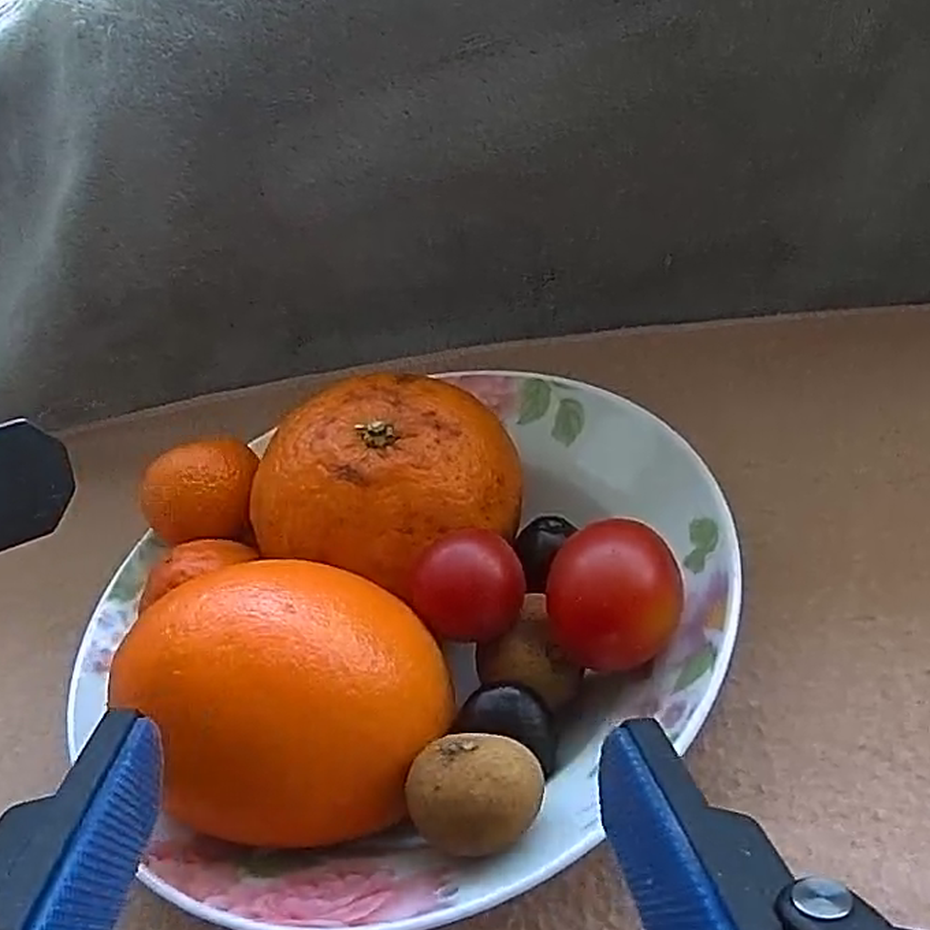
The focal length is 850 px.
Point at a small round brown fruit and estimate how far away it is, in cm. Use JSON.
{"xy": [471, 788], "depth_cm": 15.0}
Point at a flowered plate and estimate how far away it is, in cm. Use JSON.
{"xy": [599, 456], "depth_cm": 23.0}
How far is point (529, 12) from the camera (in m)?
0.21
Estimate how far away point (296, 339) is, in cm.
31.3
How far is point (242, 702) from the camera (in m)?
0.16
